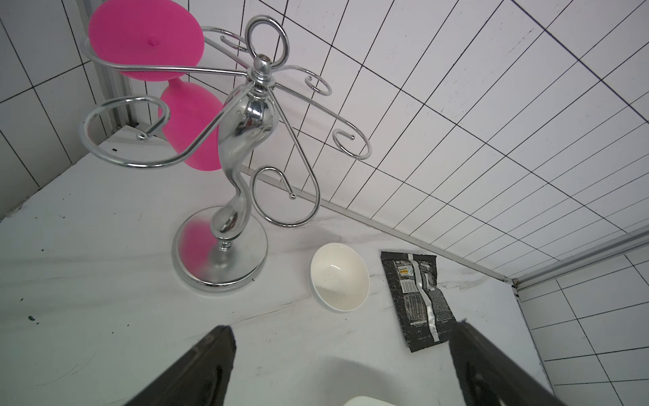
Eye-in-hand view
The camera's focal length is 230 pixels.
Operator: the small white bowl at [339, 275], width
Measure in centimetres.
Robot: roughly 12.1 centimetres
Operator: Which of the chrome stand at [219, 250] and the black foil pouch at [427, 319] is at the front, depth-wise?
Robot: the chrome stand
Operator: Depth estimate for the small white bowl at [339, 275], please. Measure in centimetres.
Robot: roughly 46.3 centimetres
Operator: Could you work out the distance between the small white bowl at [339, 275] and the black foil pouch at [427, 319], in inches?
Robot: roughly 8.9 inches
